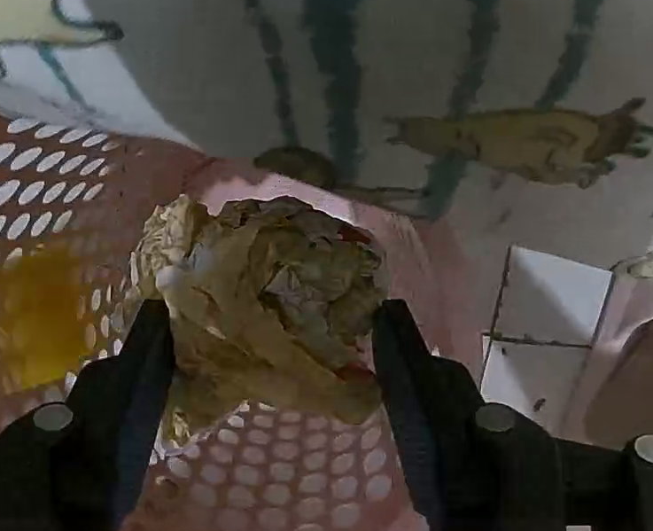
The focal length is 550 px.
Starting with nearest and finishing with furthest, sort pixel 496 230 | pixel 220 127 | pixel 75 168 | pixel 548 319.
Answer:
pixel 220 127
pixel 496 230
pixel 75 168
pixel 548 319

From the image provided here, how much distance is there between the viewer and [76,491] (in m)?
0.067

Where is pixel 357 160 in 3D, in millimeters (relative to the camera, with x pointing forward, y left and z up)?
(96, -6, 19)

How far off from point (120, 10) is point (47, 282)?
264 mm

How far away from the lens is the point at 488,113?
2.83 inches

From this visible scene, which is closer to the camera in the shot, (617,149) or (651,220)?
(617,149)

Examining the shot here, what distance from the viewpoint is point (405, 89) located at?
70 millimetres

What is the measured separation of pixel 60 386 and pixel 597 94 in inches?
12.05

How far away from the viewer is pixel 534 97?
67mm

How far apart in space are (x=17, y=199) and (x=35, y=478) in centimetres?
22.1

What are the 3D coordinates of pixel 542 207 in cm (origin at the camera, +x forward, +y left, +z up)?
(10.1, -4.3, 1.0)

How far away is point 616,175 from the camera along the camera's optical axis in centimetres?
8.3

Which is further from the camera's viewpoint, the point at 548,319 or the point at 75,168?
the point at 548,319

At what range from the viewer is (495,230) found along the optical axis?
119 mm

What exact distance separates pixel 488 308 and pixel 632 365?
12.5 centimetres

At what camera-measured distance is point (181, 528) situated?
0.253 metres

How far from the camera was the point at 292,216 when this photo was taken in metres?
0.120

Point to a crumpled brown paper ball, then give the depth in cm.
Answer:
(268, 294), 11.2 cm
